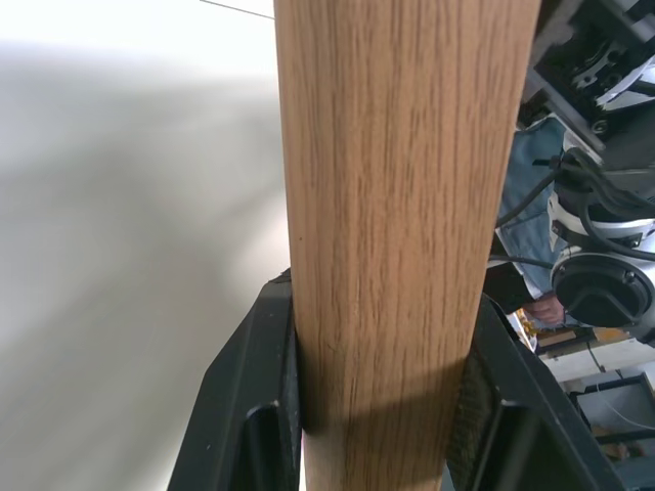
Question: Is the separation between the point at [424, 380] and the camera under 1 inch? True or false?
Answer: false

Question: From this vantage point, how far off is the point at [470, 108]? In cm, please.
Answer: 5.3 centimetres

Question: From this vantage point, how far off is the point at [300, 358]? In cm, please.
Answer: 6.8 centimetres

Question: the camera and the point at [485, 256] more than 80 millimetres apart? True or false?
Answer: false

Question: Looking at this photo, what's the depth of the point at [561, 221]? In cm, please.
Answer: 27.8 centimetres

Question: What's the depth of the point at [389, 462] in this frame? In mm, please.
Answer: 73 millimetres

